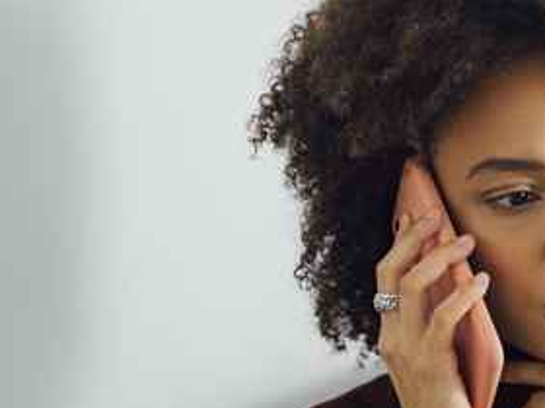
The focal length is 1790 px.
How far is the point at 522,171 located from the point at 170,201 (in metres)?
0.43

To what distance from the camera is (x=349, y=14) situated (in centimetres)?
122

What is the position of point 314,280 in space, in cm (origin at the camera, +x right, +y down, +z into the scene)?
(3, 6, 134)

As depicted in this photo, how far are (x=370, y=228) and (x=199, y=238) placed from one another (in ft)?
1.02

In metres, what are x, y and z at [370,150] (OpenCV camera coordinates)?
(0.07, -0.04, 1.22)

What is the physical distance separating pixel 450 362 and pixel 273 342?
0.55 metres

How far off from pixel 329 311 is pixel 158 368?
0.27 meters

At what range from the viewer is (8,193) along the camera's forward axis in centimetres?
137

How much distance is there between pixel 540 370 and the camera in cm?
125

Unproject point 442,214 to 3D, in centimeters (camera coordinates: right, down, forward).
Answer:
(12, 1, 121)

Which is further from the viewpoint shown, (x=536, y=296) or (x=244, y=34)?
(x=244, y=34)

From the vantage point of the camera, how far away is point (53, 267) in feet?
4.65

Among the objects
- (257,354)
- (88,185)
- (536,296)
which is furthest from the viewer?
(257,354)

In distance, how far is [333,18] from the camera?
4.05 ft

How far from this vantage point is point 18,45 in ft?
4.44

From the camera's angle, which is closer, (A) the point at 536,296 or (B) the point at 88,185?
(A) the point at 536,296

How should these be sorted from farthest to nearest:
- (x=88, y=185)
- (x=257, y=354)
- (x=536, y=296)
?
(x=257, y=354) > (x=88, y=185) > (x=536, y=296)

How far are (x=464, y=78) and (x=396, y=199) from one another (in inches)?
5.7

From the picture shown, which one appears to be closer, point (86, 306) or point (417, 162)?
point (417, 162)

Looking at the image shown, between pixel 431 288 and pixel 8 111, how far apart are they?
0.36 metres

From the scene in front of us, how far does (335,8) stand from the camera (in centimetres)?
124

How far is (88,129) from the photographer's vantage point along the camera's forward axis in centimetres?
143

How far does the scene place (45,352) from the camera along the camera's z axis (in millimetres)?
1422
